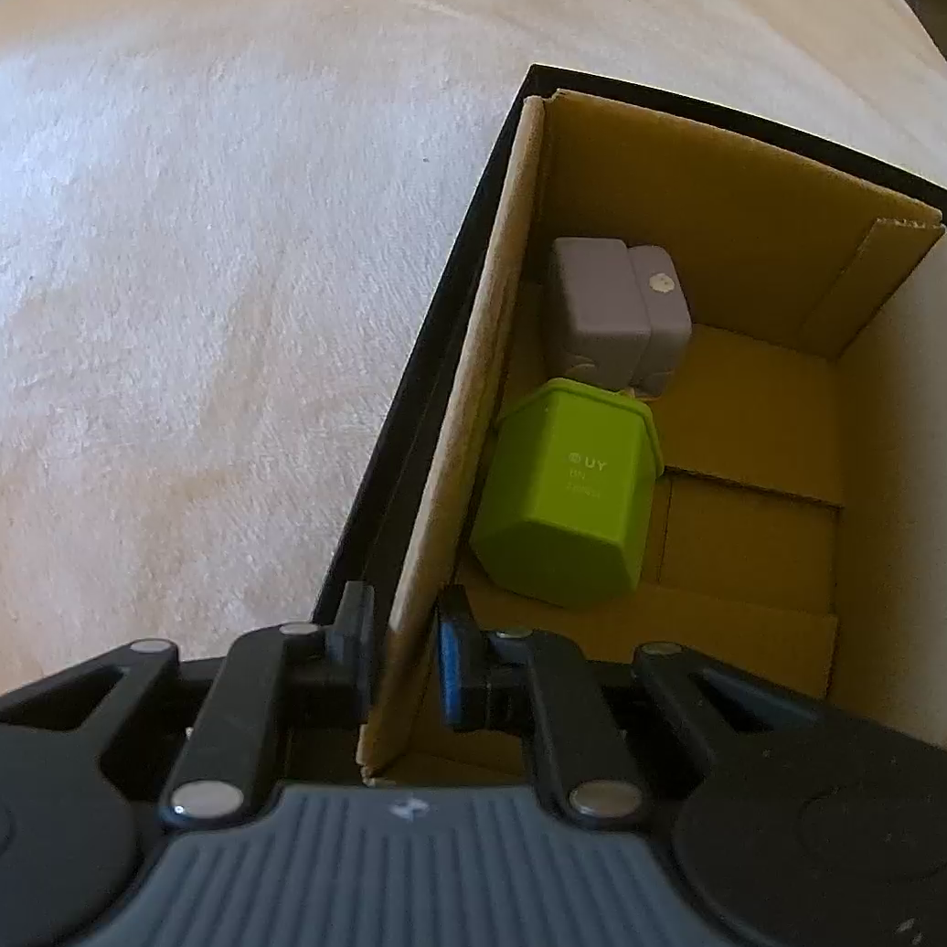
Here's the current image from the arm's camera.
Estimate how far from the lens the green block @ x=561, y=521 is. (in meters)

0.163 meters

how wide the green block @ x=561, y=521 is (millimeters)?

44 millimeters

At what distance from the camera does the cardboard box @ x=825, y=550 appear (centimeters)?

19.3 centimeters

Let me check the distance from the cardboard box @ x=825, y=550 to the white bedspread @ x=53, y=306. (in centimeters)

32.0 centimeters

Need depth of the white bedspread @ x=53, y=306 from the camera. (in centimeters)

26.8 centimeters

